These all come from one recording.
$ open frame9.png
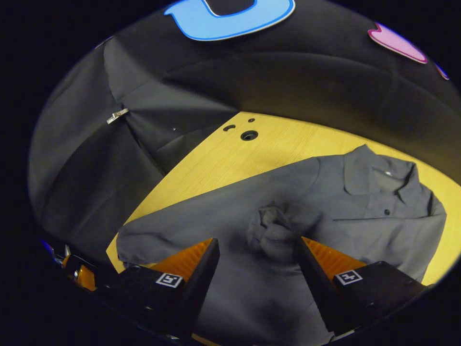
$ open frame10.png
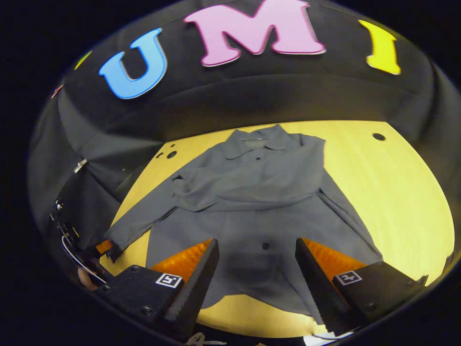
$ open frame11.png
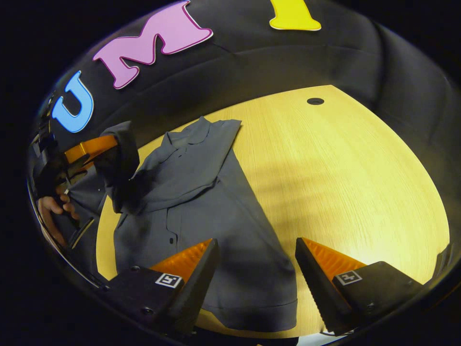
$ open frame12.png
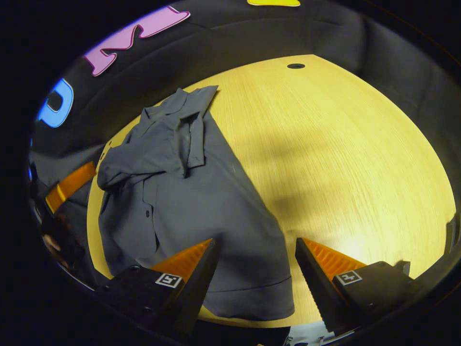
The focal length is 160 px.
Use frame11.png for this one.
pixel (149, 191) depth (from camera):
0.391 m
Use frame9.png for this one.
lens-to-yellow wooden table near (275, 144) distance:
0.404 m
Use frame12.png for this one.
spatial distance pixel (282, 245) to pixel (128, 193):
0.359 m
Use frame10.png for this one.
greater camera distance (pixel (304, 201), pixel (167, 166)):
pixel (167, 166)
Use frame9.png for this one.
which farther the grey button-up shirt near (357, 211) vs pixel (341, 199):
pixel (341, 199)
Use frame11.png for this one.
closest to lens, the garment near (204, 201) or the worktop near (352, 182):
the worktop
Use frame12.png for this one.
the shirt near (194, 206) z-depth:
0.225 m
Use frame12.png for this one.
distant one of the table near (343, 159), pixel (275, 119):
pixel (275, 119)
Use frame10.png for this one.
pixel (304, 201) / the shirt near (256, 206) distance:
0.106 m
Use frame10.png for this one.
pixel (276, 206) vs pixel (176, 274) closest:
pixel (176, 274)
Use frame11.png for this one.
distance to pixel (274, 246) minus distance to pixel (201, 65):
-0.148 m
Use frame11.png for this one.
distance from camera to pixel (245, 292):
0.166 m
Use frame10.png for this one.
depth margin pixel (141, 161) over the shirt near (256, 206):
0.474 m
